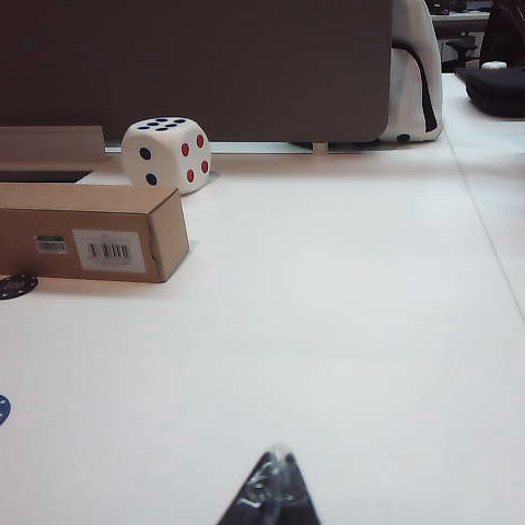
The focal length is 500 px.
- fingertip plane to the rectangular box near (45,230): 317 mm
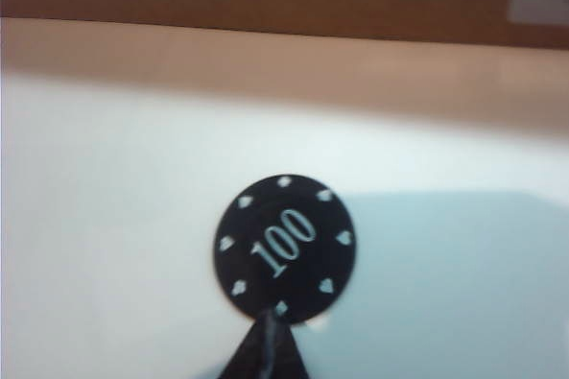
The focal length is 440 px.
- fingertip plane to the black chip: 20 mm
